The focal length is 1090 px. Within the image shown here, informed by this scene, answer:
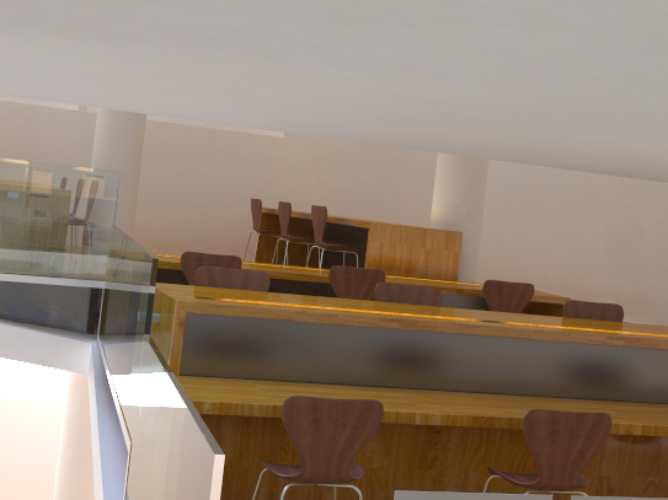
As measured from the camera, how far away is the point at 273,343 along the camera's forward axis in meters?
4.72

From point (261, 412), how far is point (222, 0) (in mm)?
3308

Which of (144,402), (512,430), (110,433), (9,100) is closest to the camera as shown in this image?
(144,402)

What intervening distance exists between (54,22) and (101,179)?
21.1ft

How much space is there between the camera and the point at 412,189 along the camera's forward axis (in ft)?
40.2

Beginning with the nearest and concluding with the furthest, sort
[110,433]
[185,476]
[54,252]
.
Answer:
[185,476] < [110,433] < [54,252]

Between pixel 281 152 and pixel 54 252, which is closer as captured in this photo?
pixel 54 252

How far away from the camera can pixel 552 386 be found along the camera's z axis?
5.19m

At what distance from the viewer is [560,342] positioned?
518cm

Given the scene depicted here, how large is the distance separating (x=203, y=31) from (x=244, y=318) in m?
3.55

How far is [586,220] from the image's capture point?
10.1 m

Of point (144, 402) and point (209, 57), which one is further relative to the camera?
point (144, 402)

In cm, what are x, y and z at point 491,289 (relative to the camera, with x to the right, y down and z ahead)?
(106, 26, 743)

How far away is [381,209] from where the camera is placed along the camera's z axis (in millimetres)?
12160

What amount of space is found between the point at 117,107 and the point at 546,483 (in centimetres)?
258

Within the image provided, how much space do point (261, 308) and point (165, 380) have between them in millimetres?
1070

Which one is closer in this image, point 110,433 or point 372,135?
point 372,135

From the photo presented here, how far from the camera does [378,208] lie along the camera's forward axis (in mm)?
12145

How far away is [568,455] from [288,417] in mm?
1163

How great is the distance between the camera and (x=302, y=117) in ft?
7.20

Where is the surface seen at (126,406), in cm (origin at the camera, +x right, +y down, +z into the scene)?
(-94, 71, 497)

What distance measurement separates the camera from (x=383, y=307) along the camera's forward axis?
17.5ft

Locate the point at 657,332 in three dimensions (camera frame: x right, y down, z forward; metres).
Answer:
(1.68, 0.43, 5.75)
